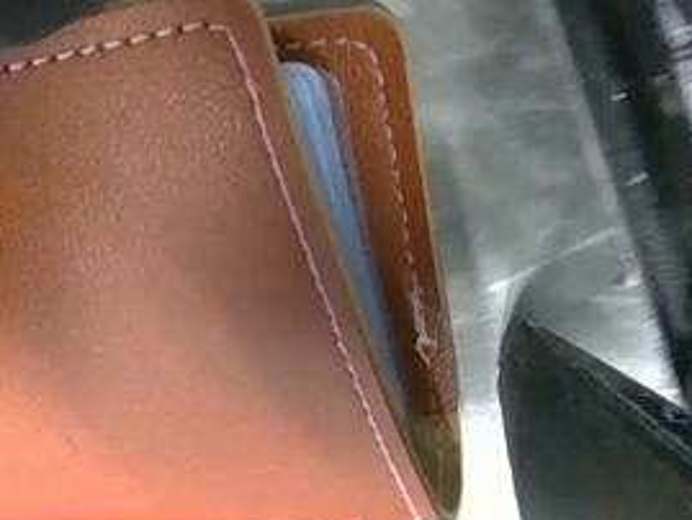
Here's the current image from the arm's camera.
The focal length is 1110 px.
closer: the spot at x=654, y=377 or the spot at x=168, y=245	the spot at x=168, y=245
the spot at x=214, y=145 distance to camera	0.116 m
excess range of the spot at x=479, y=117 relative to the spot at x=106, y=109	0.023 m
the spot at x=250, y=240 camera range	0.122 m
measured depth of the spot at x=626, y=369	0.156 m
